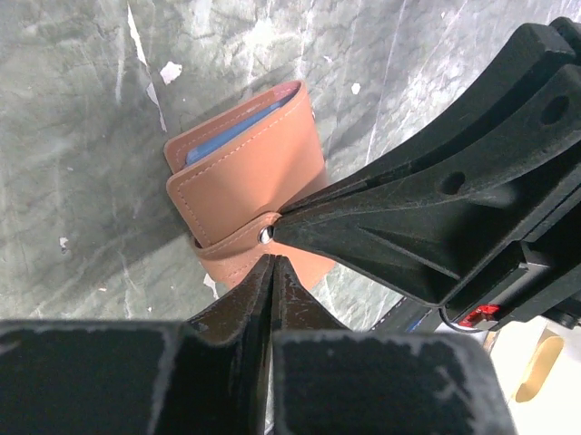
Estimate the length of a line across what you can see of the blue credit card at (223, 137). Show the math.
True size ≈ 5.5 cm
Edge pixels: (186, 160), (292, 96)
Size in the image = √((292 − 186)² + (160 − 96)²) = 124 px
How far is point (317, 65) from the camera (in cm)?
17.9
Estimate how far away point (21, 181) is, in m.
0.112
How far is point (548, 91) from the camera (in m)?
0.096
